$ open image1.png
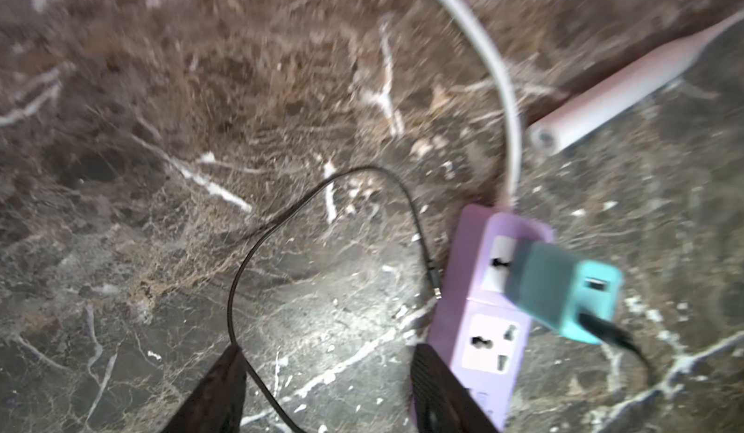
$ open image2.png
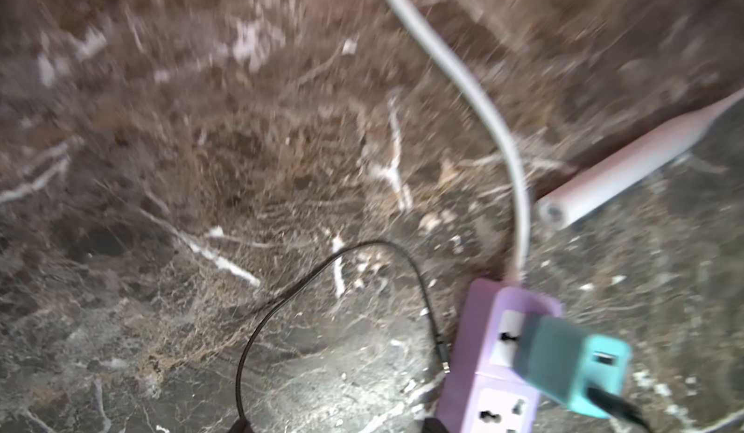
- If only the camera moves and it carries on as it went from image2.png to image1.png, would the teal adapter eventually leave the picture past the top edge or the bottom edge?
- The top edge.
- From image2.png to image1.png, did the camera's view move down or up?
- Down.
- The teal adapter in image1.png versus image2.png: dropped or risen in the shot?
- Risen.
